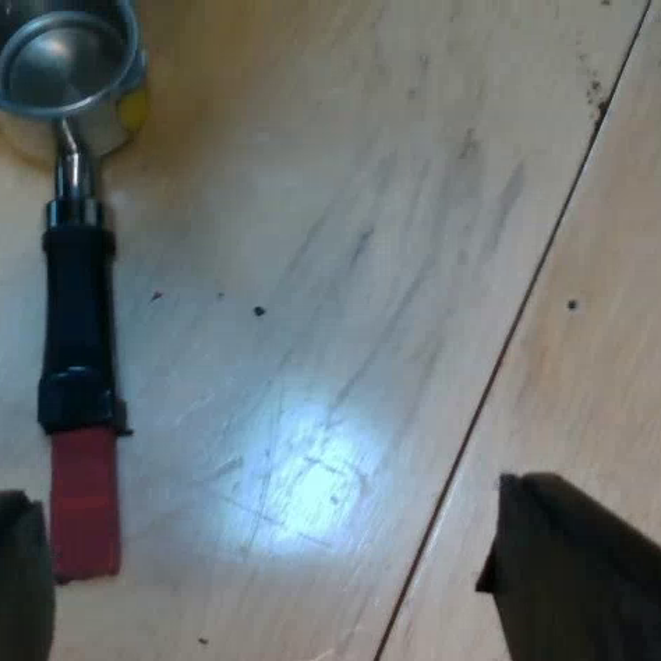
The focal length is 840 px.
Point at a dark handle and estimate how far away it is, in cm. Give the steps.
Location: (78, 393)
Endpoints: (72, 224), (79, 428)
Size in pixels = √((79 − 72)² + (428 − 224)²) = 204 px
Real size ≈ 7.1 cm
Depth = focal length × real size / size in pixels = 840 × 7.1 / 204 = 29.2 cm
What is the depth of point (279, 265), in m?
0.316
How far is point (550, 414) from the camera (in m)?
0.305
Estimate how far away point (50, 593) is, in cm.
12.1
